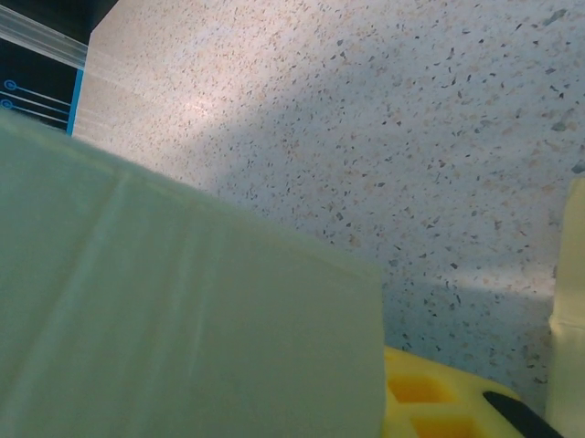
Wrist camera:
Q1. Need the farther of the surface at (542, 81) and the surface at (359, 105) from the camera.
A: the surface at (542, 81)
B: the surface at (359, 105)
A1. B

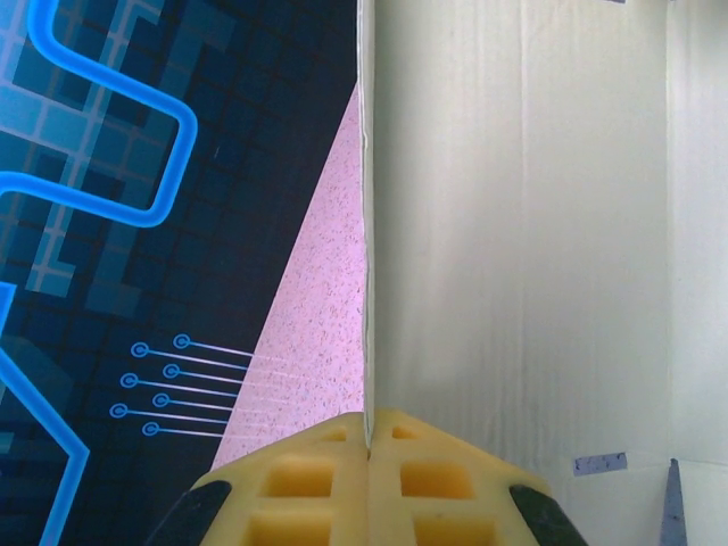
Q2. Need the farther of the surface at (286, 449) and the surface at (544, 306) from the camera.
A: the surface at (544, 306)
B: the surface at (286, 449)
A2. A

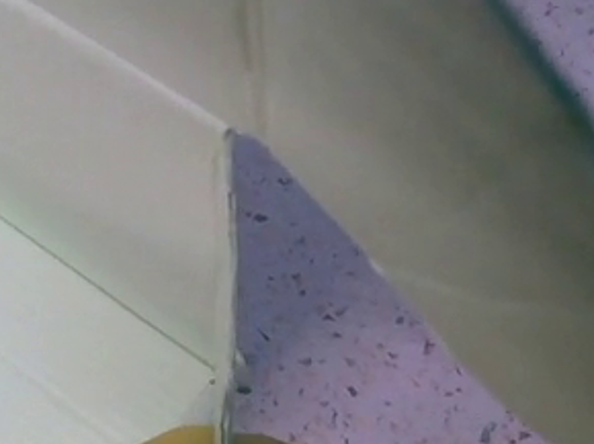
Q3. Need the farther of the surface at (300, 330) and the surface at (130, 275) from the camera.
A: the surface at (130, 275)
B: the surface at (300, 330)
A3. B

